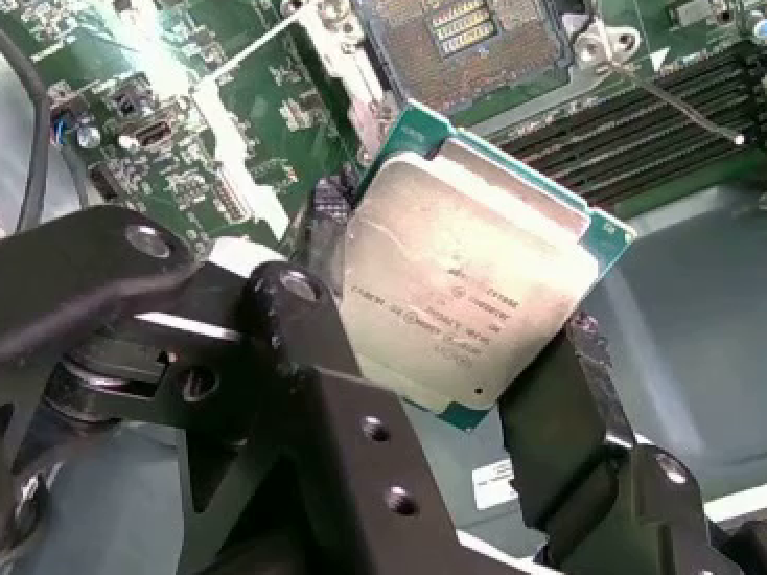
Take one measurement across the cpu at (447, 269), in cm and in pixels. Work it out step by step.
Physical size ≈ 4.2 cm
Edge pixels: (351, 213), (554, 333)
Size in pixels = √((554 − 351)² + (333 − 213)²) = 236 px
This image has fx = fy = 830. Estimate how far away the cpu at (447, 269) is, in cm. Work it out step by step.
Depth = focal length × physical size ÷ size in pixels = 830 × 4.2 ÷ 236 = 14.8 cm
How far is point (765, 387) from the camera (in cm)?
22.3
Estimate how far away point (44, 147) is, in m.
0.264
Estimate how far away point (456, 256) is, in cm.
14.1
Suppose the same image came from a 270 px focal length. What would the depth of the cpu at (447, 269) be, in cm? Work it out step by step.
Depth = focal length × physical size ÷ size in pixels = 270 × 4.2 ÷ 236 = 4.8 cm
